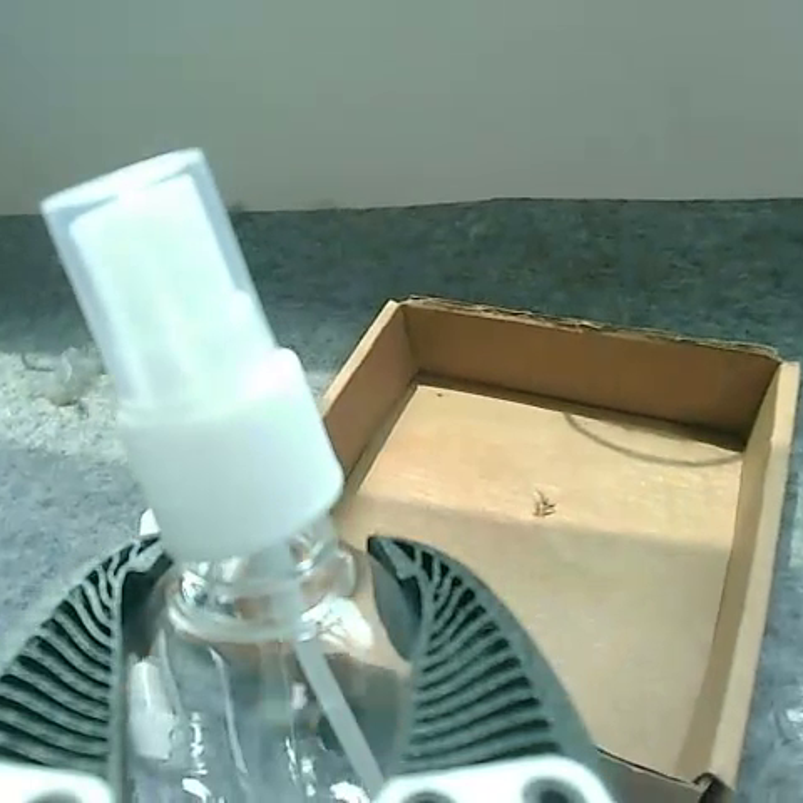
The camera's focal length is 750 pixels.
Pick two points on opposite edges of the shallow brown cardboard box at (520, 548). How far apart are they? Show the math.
Real span: about 14.7 cm
Opposite edges: (340, 522), (769, 585)
Span in pixels = sqrt((769 - 340)^2 + (585 - 522)^2) = 434 px
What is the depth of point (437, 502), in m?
0.298
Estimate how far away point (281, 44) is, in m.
0.408
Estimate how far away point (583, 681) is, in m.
0.239
